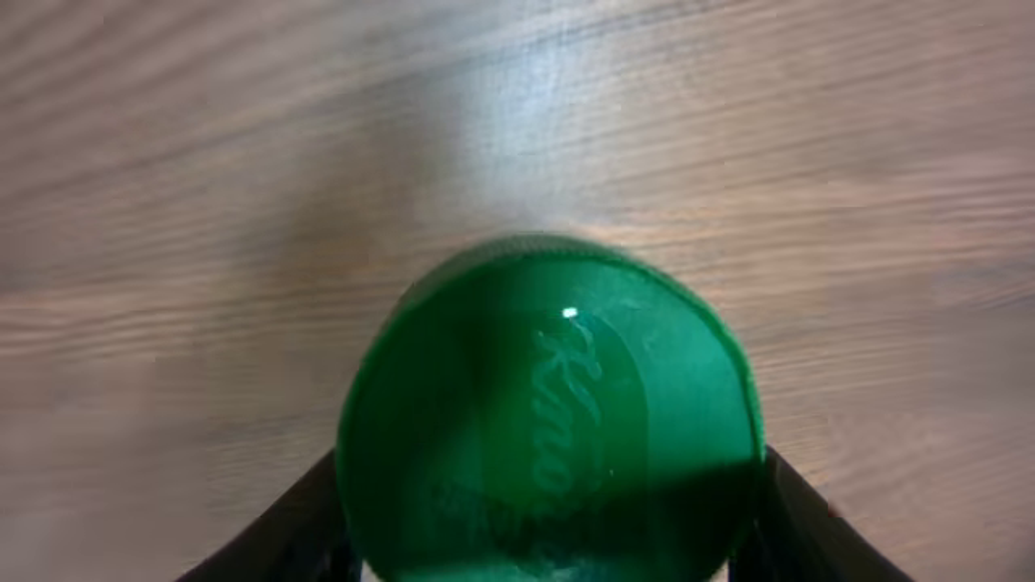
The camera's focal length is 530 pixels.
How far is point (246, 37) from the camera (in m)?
0.207
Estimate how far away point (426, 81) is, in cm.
22.0
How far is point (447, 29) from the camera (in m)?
0.216
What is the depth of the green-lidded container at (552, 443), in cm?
7.6
